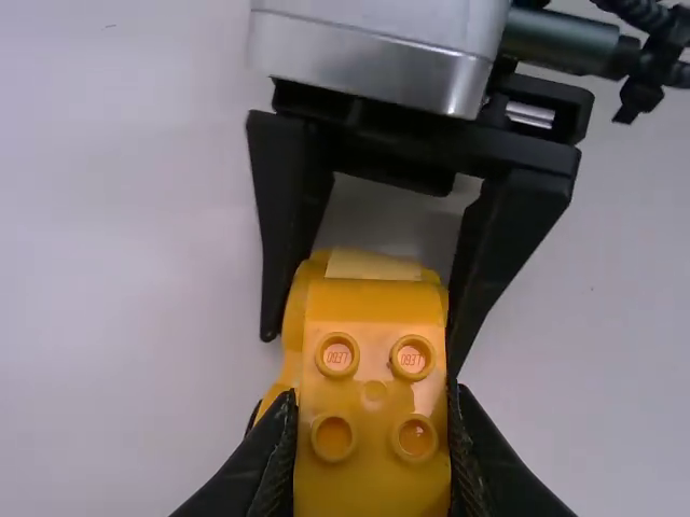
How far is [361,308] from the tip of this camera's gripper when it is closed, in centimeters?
2.4

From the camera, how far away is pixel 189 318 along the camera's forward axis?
174mm

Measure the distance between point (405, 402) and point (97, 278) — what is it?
15.3 centimetres

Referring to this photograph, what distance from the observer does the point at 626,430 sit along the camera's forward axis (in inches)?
6.35

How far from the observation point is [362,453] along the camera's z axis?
0.088 m

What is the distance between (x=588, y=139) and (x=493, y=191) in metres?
0.119

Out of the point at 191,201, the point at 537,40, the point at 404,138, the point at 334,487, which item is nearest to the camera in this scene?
the point at 334,487

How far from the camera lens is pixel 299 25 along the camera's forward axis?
92 millimetres

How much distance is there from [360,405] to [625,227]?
0.172 meters

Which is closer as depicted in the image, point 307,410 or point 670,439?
point 307,410

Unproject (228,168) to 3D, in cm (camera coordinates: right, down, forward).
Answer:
(-6.2, -4.6, 20.5)

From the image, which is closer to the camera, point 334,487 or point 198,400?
point 334,487

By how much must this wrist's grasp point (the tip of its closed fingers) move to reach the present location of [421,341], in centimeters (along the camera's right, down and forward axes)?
(1.5, -1.7, 0.0)

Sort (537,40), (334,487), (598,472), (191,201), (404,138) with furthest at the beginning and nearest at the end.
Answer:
1. (191,201)
2. (598,472)
3. (404,138)
4. (537,40)
5. (334,487)

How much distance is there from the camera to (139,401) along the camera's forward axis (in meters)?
0.160

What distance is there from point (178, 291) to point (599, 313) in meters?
0.181

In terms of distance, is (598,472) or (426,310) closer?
(426,310)

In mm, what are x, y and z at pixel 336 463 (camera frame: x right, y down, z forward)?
(-4, 42, 87)

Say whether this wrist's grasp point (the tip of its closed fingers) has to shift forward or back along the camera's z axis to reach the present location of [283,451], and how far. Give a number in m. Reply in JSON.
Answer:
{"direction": "back", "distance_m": 0.017}

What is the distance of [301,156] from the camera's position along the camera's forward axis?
0.440ft

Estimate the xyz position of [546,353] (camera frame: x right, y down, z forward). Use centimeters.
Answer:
(7.9, 3.8, 17.3)

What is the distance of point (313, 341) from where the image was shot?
97mm

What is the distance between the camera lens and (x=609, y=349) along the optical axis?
0.174m

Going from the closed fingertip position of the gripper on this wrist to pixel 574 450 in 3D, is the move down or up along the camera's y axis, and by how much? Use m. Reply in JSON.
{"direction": "down", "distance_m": 0.037}

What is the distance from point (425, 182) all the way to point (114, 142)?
0.514ft

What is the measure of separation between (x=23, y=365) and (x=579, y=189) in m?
0.257

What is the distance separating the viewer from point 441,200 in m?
0.201
